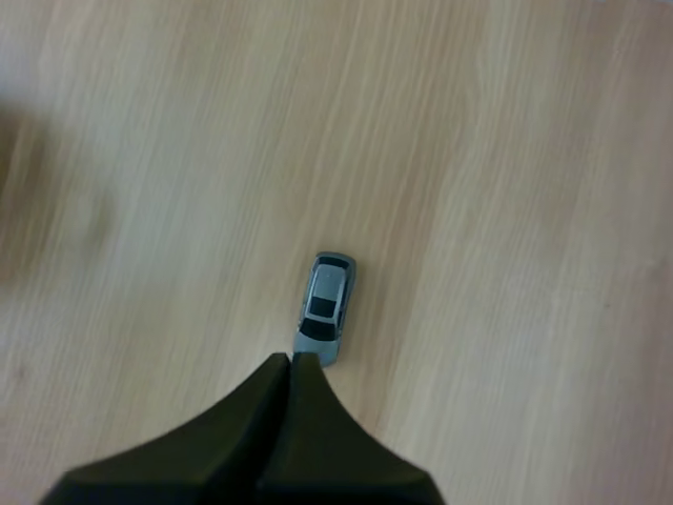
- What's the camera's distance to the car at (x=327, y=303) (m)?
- That's 0.232 meters.
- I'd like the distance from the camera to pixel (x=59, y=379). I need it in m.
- Its depth is about 0.253 meters.
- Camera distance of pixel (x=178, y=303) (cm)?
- 25.3 centimeters or so.
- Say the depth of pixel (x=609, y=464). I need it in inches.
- About 9.8 inches from the camera.
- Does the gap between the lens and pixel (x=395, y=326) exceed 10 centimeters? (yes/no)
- yes
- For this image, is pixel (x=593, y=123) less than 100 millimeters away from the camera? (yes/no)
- no
